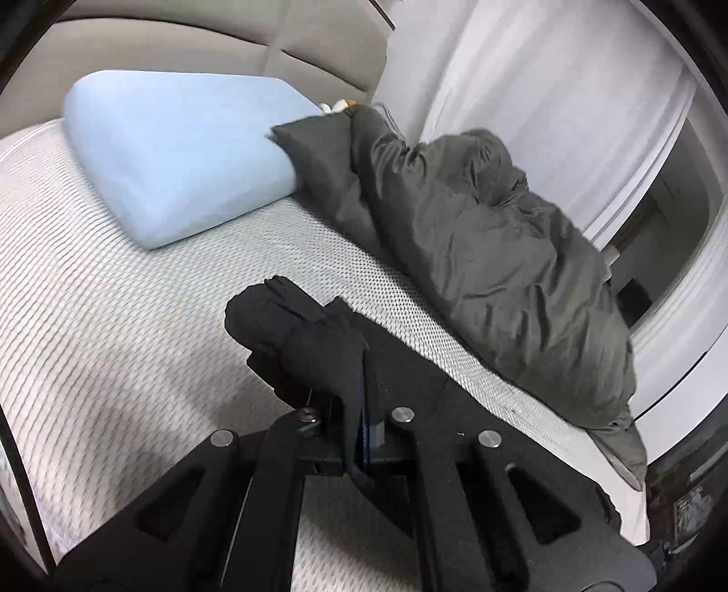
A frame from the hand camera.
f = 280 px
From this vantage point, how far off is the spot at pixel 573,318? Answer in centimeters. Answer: 46.6 centimeters
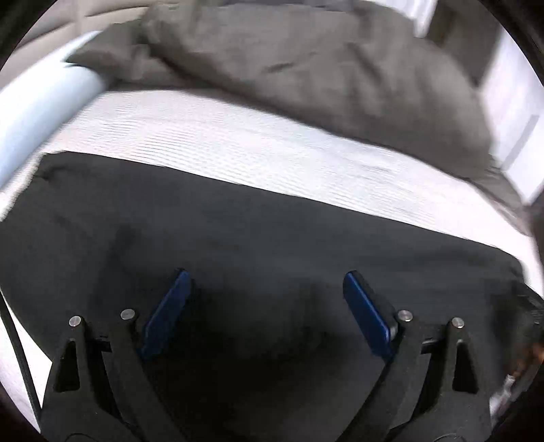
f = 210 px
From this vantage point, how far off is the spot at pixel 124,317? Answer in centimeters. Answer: 6.5 centimeters
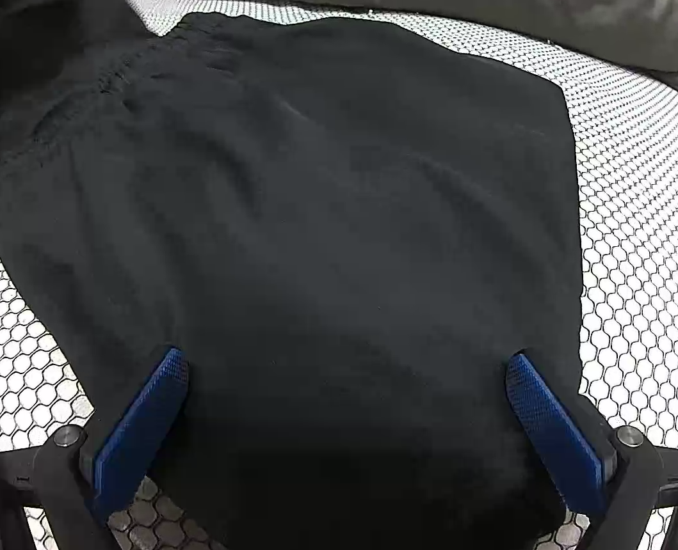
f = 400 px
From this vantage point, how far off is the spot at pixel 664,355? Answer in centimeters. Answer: 14.3 centimeters
